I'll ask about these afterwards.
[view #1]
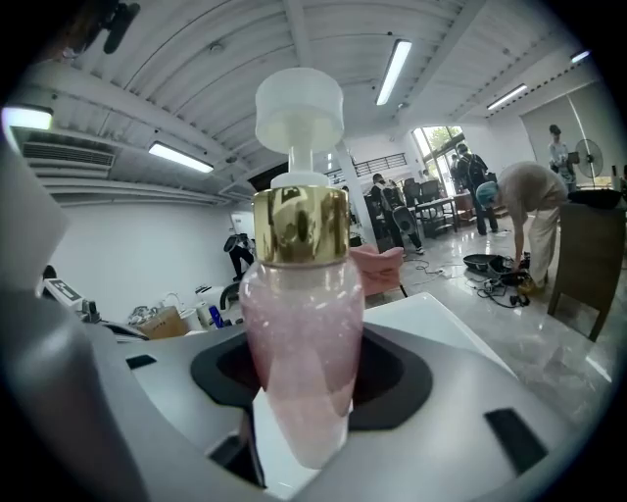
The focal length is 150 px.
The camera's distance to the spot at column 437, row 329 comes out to 0.40 metres.
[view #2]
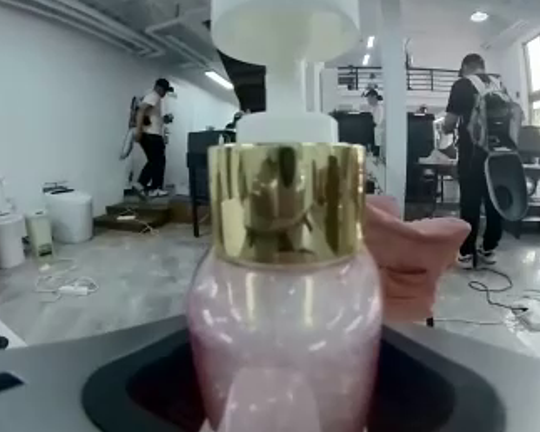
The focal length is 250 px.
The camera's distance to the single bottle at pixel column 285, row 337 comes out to 0.05 metres.
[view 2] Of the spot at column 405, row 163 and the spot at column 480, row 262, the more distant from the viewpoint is the spot at column 405, row 163.
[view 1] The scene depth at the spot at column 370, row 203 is 3.05 metres.
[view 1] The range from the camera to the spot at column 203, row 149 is 1.91 metres.
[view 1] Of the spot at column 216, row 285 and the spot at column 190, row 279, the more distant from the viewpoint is the spot at column 216, row 285.
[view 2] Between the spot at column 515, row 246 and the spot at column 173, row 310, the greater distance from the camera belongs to the spot at column 515, row 246.
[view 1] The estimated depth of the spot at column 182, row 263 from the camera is 2.44 metres.
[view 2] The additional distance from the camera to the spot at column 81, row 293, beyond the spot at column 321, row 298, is 1.39 metres.
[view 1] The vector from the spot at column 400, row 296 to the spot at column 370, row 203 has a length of 2.20 metres.
